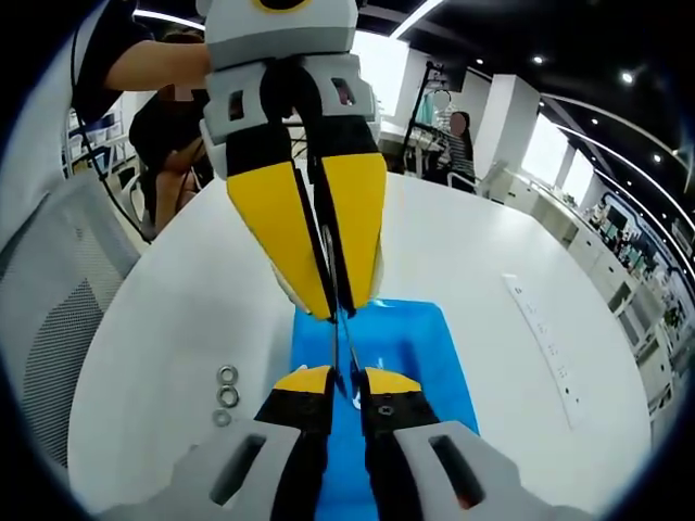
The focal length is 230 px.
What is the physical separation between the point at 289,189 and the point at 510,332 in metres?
0.320

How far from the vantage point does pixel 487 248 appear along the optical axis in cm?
41.3

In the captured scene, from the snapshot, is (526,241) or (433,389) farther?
(526,241)

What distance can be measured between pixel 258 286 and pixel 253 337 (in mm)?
65

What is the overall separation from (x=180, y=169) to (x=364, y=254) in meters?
0.893

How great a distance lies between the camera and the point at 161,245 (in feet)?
0.811

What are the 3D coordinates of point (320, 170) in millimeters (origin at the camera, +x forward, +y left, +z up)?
(65, 8, 28)

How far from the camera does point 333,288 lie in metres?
0.064

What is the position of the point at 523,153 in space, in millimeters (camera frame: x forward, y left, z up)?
(2866, -3158, 2010)

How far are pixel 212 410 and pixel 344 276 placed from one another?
0.165 m

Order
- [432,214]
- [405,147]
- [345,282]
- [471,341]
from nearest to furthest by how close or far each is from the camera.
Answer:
1. [345,282]
2. [471,341]
3. [432,214]
4. [405,147]

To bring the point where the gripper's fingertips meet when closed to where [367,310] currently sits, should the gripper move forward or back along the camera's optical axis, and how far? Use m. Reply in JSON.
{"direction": "forward", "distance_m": 0.060}

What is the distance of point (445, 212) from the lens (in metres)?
0.504

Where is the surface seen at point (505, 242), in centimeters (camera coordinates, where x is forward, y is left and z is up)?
(46.0, -37.9, 5.4)

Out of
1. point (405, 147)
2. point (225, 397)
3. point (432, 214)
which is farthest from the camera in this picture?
point (405, 147)

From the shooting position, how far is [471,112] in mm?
3129

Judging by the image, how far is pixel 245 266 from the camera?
254 millimetres

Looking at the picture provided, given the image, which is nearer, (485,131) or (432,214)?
(432,214)

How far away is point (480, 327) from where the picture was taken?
9.69 inches

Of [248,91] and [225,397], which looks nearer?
[248,91]

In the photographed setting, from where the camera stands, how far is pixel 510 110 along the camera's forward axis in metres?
2.391

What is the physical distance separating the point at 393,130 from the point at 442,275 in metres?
2.217

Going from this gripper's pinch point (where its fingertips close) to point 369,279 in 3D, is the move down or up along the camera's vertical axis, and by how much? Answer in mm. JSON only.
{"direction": "up", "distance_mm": 58}

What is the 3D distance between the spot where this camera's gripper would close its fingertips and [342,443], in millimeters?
70

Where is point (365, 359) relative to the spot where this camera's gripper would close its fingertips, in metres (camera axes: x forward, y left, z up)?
(0.067, -0.011, -0.023)

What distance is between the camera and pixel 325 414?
0.067 m

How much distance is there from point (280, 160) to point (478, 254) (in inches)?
16.38
